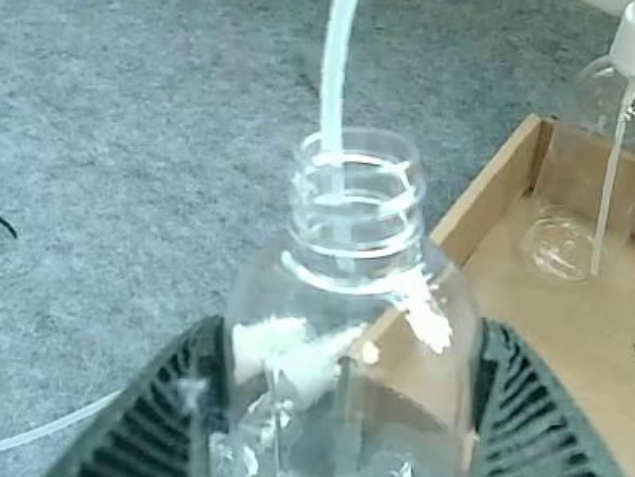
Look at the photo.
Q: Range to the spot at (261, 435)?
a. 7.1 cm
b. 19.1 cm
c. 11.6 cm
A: c
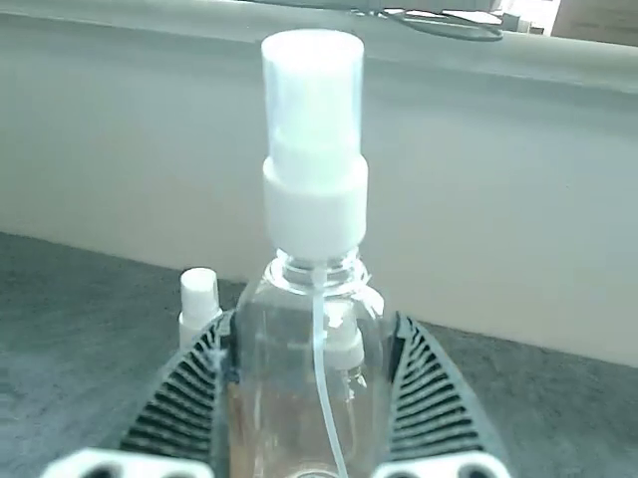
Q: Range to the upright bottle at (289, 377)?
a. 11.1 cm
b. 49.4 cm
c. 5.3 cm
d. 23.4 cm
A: a
